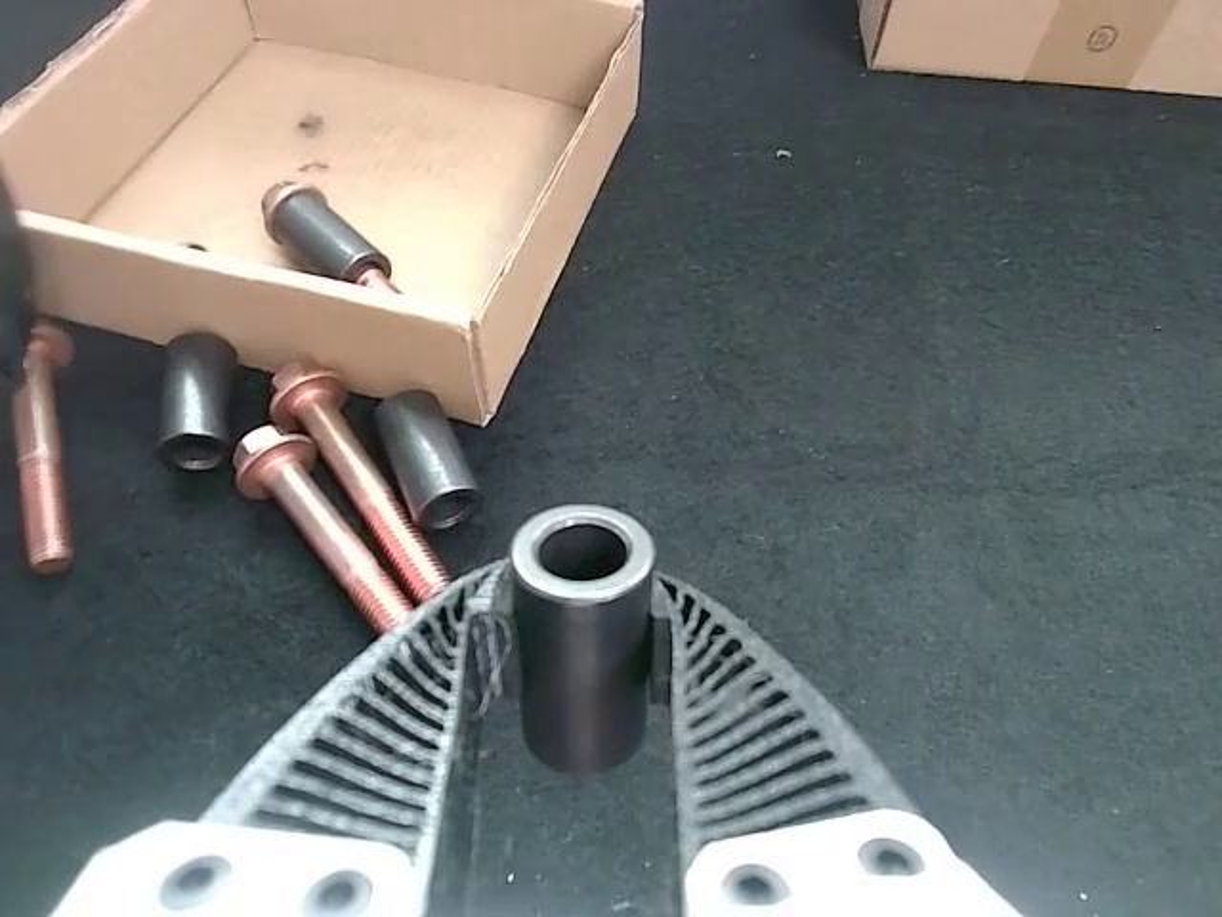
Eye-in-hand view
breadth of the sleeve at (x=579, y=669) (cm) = 1.9
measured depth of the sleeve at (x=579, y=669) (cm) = 11.6
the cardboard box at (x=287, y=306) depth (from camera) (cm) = 21.9
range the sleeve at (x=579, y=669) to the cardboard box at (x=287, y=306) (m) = 0.144
